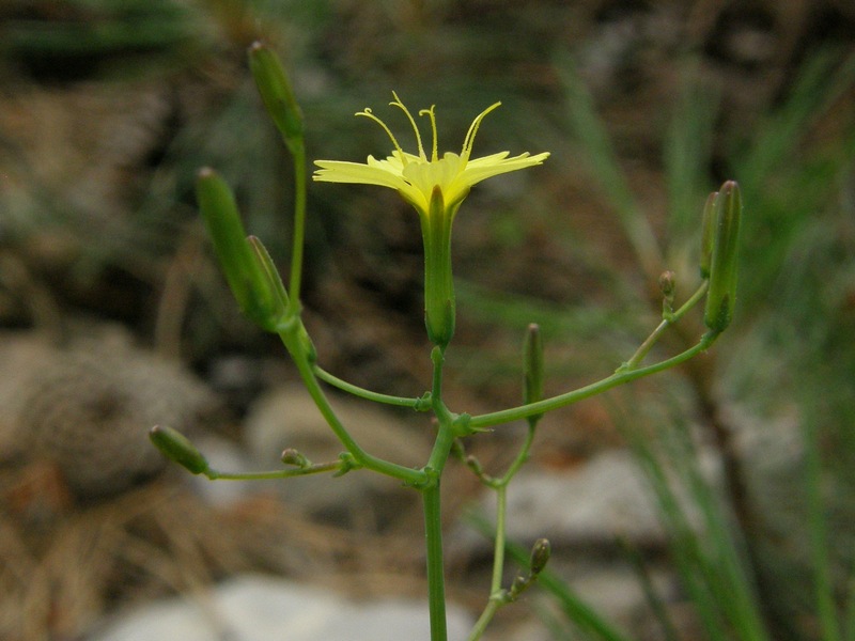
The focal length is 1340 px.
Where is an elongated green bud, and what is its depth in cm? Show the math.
Location: (241, 253)
Opposite edges: (202, 170), (273, 330)
Apparent size = sqrt((273 - 202)^2 + (330 - 170)^2) = 175 px
True size: about 1.3 cm
Distance from the camera = focal length * true size / apparent size = 1340 * 1.3 / 175 = 10.0 cm
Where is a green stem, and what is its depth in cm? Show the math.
Location: (587, 390)
Opposite edges: (469, 426), (715, 337)
Apparent size = sqrt((715 - 469)^2 + (426 - 337)^2) = 262 px
True size: about 2.1 cm
Distance from the camera = focal length * true size / apparent size = 1340 * 2.1 / 262 = 10.7 cm
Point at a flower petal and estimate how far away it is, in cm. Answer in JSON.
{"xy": [358, 173], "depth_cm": 10.6}
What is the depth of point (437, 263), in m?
0.114
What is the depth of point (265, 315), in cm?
10.4
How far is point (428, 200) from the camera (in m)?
0.114
